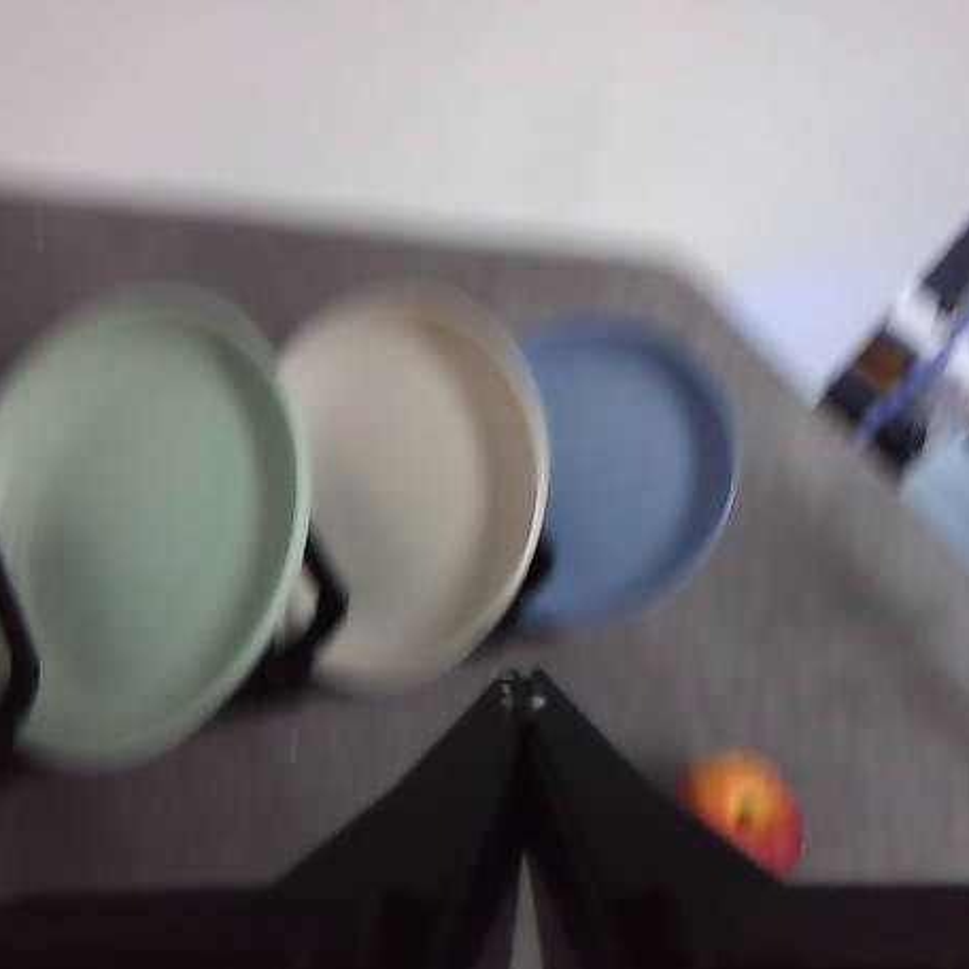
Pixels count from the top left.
How far left or right of the fingertips is the green plate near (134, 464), in cm? Answer: 17.1 centimeters left
Fingertips to the apple: how far, in cm? Answer: 41.6 centimeters
Tell me how much farther the gripper must advance to line up with the green plate. Use cm. Answer: 29.4 centimeters
